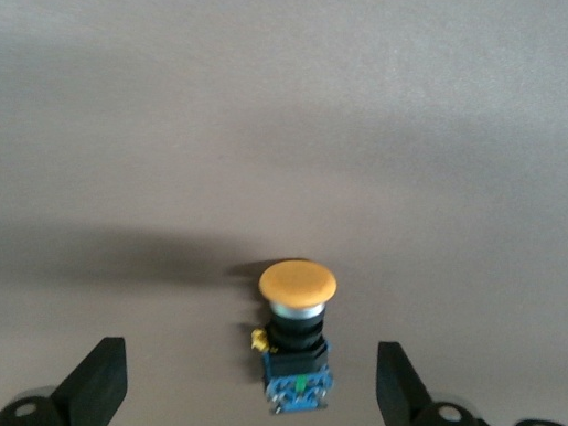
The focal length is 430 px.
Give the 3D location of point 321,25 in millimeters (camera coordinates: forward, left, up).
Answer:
(200, -18, 89)

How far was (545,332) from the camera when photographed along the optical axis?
0.927ft

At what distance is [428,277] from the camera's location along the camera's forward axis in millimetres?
254

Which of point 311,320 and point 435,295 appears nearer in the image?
point 311,320

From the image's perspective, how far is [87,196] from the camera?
0.680 ft

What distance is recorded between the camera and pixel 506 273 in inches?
10.33

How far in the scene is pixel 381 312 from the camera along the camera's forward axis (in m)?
0.257

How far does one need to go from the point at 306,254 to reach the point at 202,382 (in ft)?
0.324

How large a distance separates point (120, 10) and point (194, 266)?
5.04 inches

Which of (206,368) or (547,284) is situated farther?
(547,284)

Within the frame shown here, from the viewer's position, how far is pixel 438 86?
21.9 centimetres

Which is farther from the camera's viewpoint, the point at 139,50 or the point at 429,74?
the point at 429,74

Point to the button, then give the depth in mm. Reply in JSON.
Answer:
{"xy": [297, 337], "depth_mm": 220}

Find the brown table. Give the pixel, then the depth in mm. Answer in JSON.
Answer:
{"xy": [276, 99], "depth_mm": 208}

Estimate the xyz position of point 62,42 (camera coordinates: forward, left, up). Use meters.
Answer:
(0.184, 0.098, 0.075)

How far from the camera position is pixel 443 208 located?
0.792 ft

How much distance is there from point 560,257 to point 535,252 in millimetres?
19

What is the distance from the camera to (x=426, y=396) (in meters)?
0.118

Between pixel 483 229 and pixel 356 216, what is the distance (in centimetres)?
7.9
